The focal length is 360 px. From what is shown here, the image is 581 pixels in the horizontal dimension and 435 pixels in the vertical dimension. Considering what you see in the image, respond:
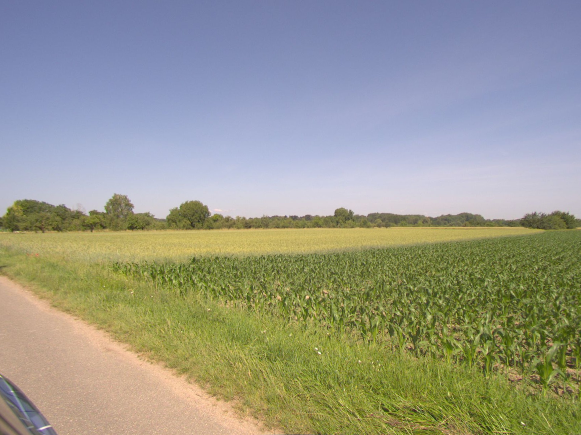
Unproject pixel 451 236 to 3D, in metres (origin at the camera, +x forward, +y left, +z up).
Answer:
(53.66, -24.32, -2.76)

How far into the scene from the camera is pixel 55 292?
7930mm

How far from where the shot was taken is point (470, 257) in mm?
20634

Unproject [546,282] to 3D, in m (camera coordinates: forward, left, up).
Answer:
(11.09, -8.03, -1.98)

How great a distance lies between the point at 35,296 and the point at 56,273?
7.11 feet

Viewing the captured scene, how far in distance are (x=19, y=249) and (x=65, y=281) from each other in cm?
1557

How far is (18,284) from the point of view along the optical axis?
9501 millimetres

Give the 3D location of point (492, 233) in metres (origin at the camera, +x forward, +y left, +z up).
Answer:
(69.37, -39.43, -3.13)

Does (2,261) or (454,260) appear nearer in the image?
(2,261)

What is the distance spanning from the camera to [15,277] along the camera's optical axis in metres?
10.5

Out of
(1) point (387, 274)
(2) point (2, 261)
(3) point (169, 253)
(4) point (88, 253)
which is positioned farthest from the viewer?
(3) point (169, 253)

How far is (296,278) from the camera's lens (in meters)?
13.7

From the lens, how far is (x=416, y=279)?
1094cm

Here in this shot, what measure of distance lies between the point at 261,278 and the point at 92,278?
6.74m

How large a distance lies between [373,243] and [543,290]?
25.0m

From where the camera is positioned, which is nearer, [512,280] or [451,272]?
[512,280]

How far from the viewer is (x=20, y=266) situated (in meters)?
13.1

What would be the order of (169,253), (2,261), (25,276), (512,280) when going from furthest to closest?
(169,253), (2,261), (512,280), (25,276)

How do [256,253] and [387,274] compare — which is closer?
[387,274]

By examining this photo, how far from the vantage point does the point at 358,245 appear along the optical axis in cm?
3037

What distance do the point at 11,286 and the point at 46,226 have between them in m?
85.7

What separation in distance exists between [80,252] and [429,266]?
16.6 metres

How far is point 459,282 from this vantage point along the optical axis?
32.3 feet
